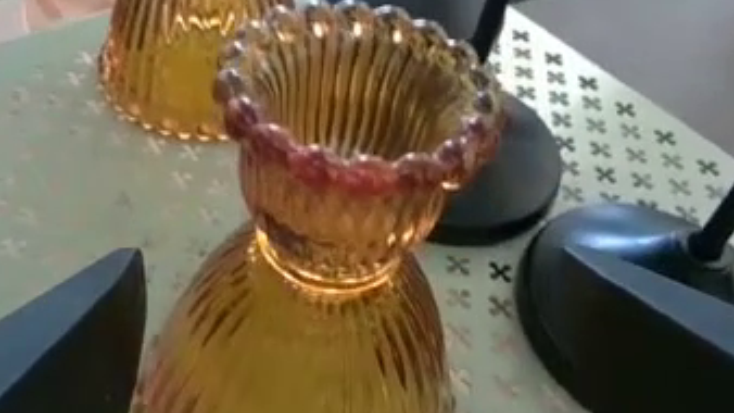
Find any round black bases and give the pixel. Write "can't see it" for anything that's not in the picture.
(622, 233)
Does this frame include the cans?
Nope.
